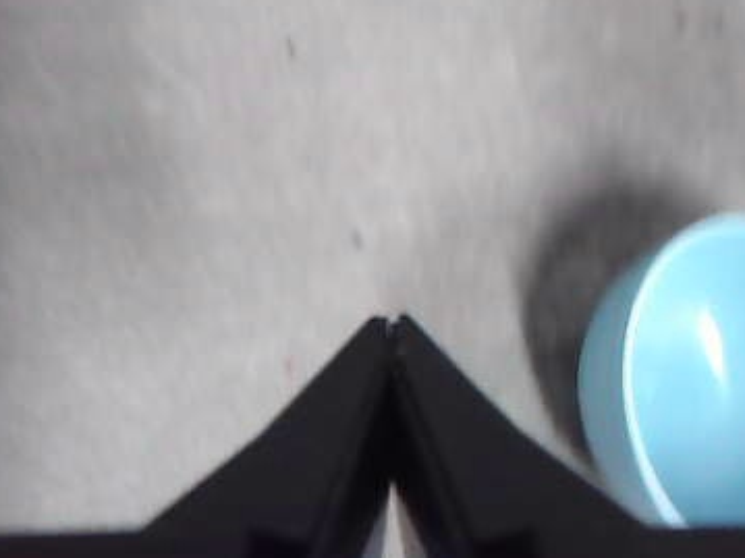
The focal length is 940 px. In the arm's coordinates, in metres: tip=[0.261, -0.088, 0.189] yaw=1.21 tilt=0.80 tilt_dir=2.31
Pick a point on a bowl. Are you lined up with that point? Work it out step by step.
Bowl: pixel (731, 374)
Spot straight below the gripper: (134, 441)
Offset right in the picture ~ 0.231 m
Offset up in the picture ~ 0.028 m
Picture right, in the arm's axes = (cos(yaw), sin(yaw)) = (cos(1.21), sin(1.21)) = (0.353, 0.936)
Picture up, in the arm's axes = (-sin(yaw), cos(yaw)) = (-0.936, 0.353)
Move = offset right * picture right + offset up * picture up = 0.231 * (0.353, 0.936) + 0.028 * (-0.936, 0.353) = (0.055, 0.226) m
Target = tip + move = (0.261, -0.088) + (0.055, 0.226) = (0.316, 0.138) m
Distance to move = sqrt(0.055**2 + 0.226**2) = 0.233 m
Lined up (within 0.02 m)? 0.233 >= 0.02, so no
